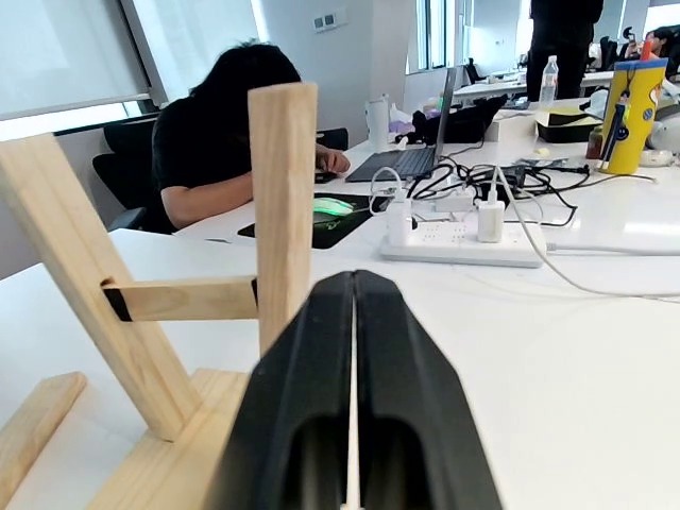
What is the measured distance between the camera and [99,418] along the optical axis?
29.7 centimetres

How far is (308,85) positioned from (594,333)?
33.0cm

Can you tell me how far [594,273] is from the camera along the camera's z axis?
38.5 centimetres

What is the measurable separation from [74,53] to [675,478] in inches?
90.04

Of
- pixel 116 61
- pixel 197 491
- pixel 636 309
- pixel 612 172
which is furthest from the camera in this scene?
pixel 116 61

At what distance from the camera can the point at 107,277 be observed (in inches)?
8.39

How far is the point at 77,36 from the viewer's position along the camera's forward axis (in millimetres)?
1497

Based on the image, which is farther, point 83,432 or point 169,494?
point 83,432

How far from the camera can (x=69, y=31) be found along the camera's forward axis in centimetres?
146.8

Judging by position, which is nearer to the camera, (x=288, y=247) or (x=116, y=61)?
(x=288, y=247)

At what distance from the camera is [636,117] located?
0.60 m

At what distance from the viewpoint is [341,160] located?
0.96 meters

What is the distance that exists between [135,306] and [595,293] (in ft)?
1.42

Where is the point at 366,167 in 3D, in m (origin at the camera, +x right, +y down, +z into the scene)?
(0.060, -0.317, 0.999)

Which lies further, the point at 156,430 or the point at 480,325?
the point at 480,325

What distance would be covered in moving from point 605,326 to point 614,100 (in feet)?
1.88

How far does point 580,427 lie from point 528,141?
41.29 inches

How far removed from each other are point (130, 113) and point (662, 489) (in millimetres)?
2264

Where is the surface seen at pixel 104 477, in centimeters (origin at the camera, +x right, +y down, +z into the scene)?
(-18.6, 16.0, 24.6)

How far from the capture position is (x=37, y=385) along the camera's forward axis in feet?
1.04

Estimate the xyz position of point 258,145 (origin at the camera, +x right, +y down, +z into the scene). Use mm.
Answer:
(-36, -51, 133)

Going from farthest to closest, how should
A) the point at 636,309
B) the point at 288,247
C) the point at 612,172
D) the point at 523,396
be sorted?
the point at 612,172 > the point at 636,309 > the point at 523,396 > the point at 288,247

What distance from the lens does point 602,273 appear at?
1.255 ft
